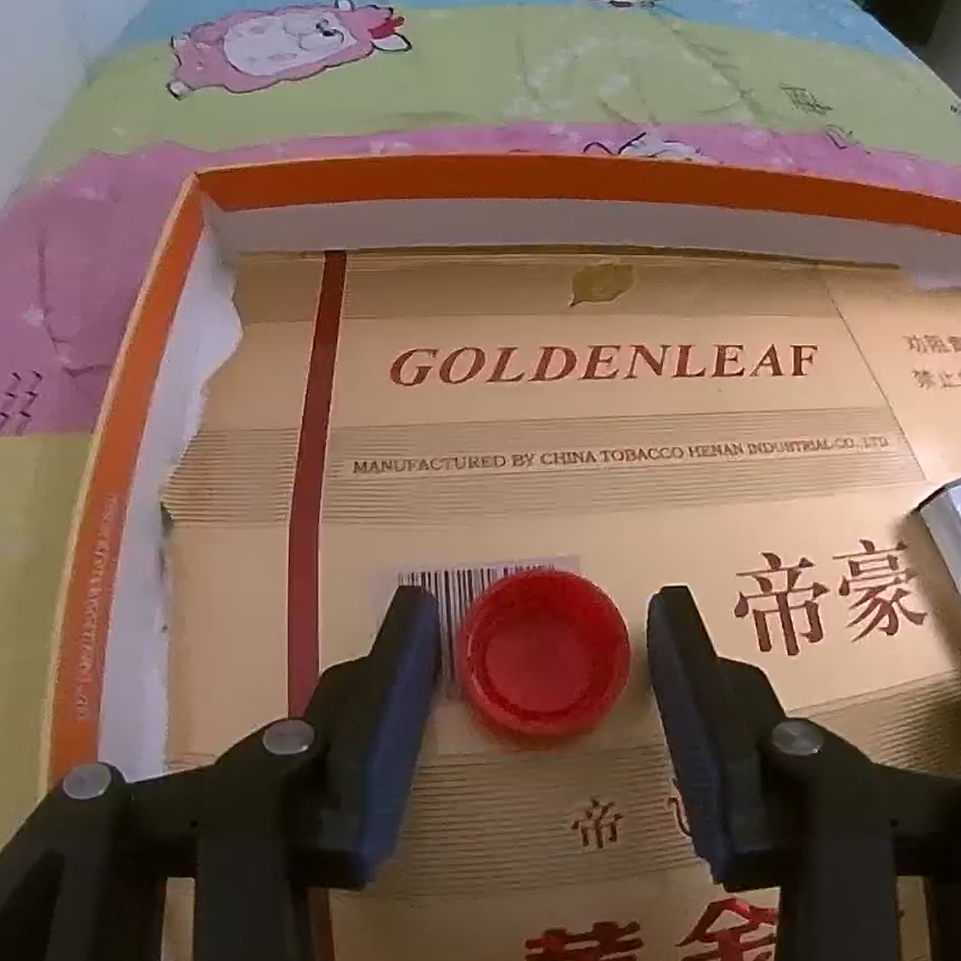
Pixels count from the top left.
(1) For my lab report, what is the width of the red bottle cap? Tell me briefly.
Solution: About 0.031 m.
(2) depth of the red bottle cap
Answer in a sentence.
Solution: It's about 0.122 m away.
